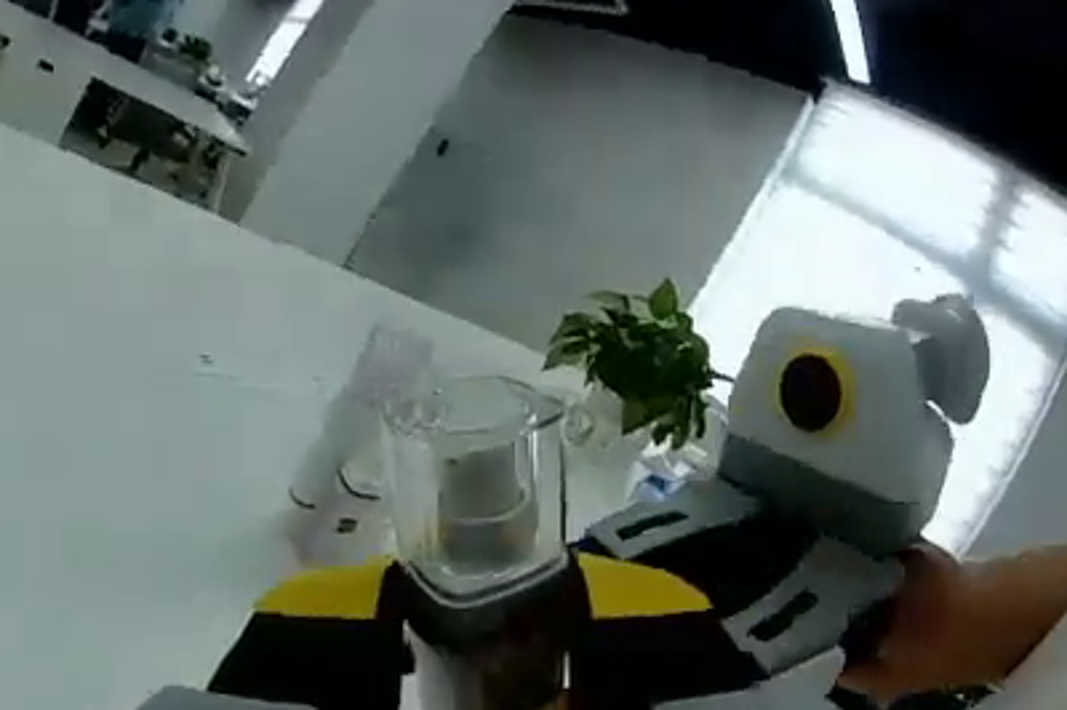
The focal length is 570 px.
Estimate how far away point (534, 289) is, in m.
3.075
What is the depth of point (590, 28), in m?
3.379
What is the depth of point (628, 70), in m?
3.127
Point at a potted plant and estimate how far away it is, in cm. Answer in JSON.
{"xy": [638, 345], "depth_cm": 107.0}
